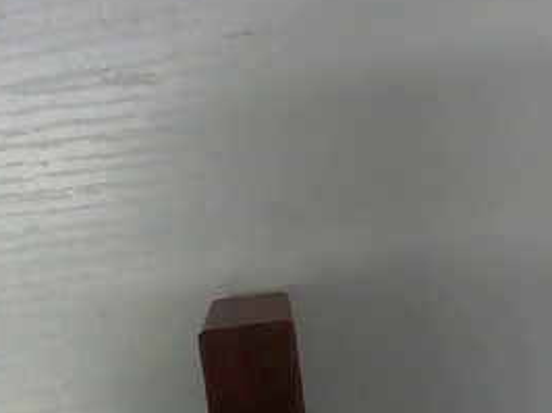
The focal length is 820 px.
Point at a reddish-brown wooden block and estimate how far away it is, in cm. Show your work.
Pixel: (245, 343)
Edges: (208, 408), (302, 395)
Size in pixels = sqrt((302 - 208)^2 + (408 - 395)^2) = 95 px
Actual size: about 1.5 cm
Distance from the camera = focal length * actual size / size in pixels = 820 * 1.5 / 95 = 12.9 cm
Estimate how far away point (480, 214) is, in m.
0.155
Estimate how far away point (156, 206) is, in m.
0.150
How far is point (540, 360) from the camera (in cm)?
16.2
